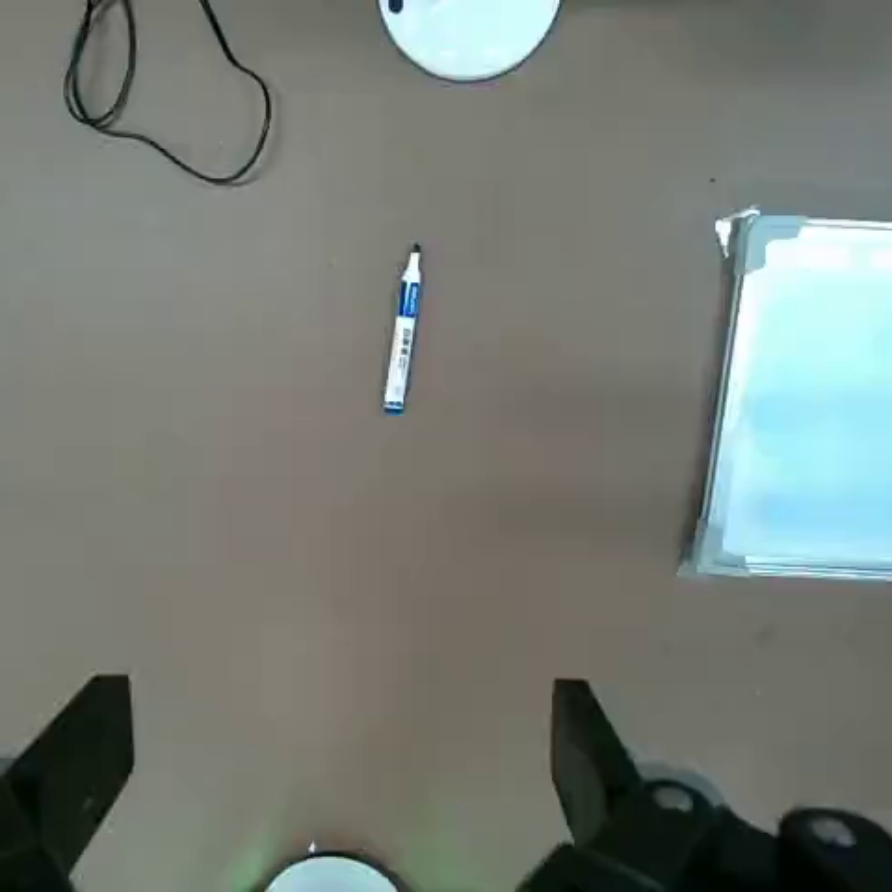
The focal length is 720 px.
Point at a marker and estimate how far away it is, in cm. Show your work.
Pixel: (404, 354)
Edge pixels: (393, 415), (416, 246)
Span in the image = sqrt((416 - 393)^2 + (415 - 246)^2) = 171 px
Real span: about 13.8 cm
Distance from the camera = focal length * real span / span in the image = 720 * 13.8 / 171 = 58.1 cm
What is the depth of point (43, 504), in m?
0.635
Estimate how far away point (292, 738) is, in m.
0.673
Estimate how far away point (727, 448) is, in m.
0.596
